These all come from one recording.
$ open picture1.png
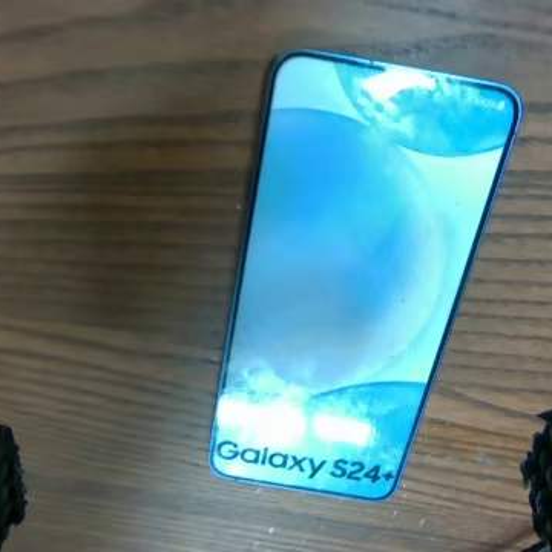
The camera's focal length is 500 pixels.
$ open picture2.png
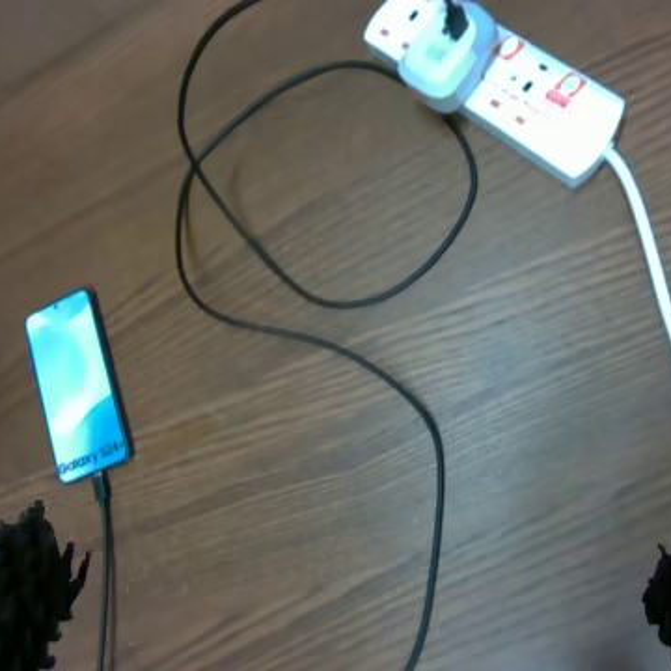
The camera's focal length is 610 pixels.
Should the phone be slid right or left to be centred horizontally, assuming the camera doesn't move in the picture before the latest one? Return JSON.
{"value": "left"}
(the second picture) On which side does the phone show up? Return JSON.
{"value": "left"}
